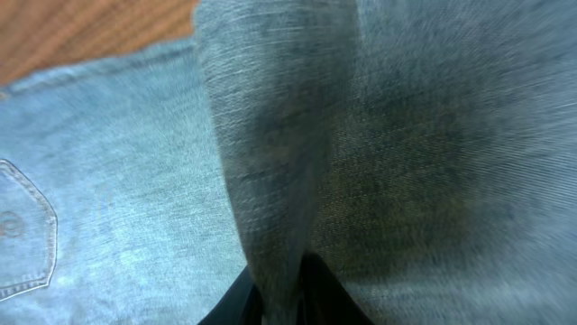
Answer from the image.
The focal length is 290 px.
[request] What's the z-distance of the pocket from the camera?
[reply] 23.2 centimetres
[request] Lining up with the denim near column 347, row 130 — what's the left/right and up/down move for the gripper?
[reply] right: 3.2 centimetres, up: 2.1 centimetres
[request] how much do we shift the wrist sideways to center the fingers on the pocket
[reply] left: 20.6 centimetres
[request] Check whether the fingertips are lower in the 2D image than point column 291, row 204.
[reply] yes
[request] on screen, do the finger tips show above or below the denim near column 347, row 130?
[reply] below
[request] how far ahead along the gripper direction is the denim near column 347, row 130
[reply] 7.7 centimetres
